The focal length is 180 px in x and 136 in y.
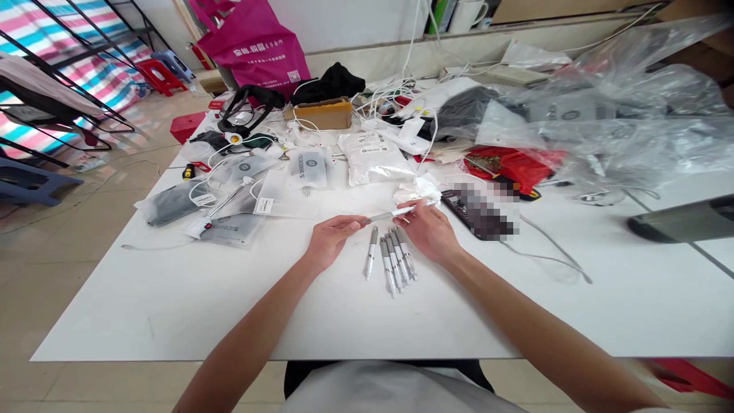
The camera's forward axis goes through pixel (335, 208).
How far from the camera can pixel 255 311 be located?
0.29 meters

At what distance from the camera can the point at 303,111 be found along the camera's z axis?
56.7 centimetres

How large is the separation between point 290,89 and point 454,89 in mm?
553

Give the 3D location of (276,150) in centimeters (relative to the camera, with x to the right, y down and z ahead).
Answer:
(-18.4, -24.0, 55.6)

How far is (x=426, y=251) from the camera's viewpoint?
0.33 m

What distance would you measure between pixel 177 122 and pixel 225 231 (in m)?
1.62

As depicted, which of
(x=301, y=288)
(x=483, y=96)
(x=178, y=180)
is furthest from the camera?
(x=178, y=180)

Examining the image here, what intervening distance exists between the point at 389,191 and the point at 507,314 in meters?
0.35

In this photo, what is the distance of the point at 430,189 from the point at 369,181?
14.5cm

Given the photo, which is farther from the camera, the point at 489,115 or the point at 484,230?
the point at 489,115

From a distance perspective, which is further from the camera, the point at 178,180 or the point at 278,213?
the point at 178,180

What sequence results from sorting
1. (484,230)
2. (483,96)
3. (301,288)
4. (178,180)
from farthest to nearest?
(178,180) > (483,96) > (484,230) > (301,288)

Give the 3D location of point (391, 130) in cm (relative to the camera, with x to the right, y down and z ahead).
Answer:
(16.6, -31.2, 53.9)

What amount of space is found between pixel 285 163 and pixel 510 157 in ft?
1.87

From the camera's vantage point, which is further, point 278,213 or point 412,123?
point 412,123

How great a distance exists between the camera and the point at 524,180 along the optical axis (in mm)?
388

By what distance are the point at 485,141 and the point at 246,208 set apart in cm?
61.5

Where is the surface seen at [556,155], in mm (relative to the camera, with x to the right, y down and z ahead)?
(473, -152, 385)

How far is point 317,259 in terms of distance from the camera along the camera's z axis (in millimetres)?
309

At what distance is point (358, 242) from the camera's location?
1.272ft

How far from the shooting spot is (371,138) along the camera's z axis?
1.673ft

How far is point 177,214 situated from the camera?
45.6 cm

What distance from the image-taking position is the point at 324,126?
0.62 metres
